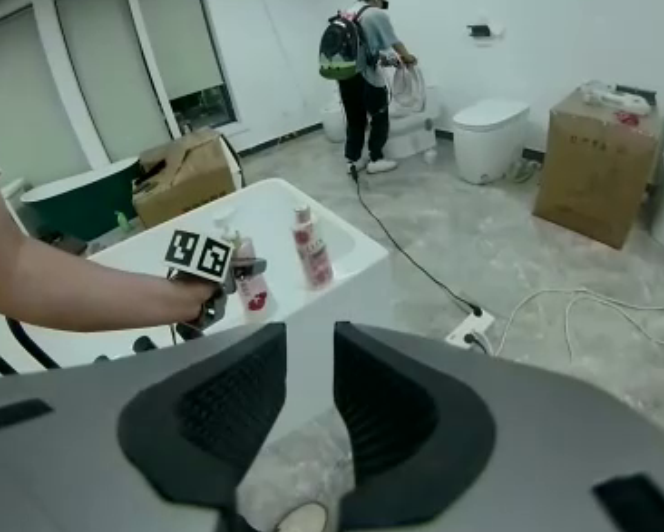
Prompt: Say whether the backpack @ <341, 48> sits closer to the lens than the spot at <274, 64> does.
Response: Yes

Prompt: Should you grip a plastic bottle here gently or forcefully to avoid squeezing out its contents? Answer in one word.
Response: Gently

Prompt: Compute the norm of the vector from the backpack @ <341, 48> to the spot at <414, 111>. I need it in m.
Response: 0.97 m

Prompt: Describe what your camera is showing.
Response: Past your dark gripper jaws, a hand wearing a device with square black-and-white markers reaches for a pink bottle on a white bathtub, while a person with a backpack stands near toilets in the background.

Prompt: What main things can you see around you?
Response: Bathtubs, bottles, toilets, cardboard boxes, a power strip, people

